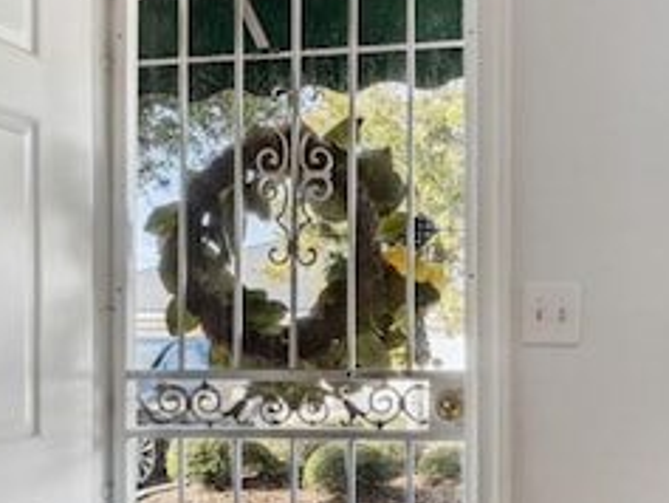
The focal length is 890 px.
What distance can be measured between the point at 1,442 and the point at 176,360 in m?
0.38

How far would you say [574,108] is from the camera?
1.61 m

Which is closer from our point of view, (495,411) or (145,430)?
(495,411)

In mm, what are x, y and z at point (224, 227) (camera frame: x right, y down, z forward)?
(-212, -44, 1978)

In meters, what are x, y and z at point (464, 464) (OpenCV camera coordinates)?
(0.26, 0.43, 1.74)

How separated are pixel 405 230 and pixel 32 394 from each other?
76cm

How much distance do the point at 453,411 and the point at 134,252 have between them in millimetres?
774

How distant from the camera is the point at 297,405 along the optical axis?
188 cm

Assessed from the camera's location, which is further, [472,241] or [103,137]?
[103,137]

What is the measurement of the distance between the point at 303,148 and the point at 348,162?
0.10 meters

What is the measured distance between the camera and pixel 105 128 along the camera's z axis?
2075 millimetres

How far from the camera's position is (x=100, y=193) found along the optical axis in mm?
2045

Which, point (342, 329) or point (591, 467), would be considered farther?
point (342, 329)

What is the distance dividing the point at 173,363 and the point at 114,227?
311 mm

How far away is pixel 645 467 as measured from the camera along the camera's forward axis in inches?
59.1

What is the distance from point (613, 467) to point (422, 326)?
1.60 ft

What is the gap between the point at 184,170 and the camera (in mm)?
2019

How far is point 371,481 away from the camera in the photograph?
1.82 m

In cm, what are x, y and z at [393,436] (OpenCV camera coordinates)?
(12, 38, 180)

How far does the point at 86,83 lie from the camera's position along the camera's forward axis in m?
2.02

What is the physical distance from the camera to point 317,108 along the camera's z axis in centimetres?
192
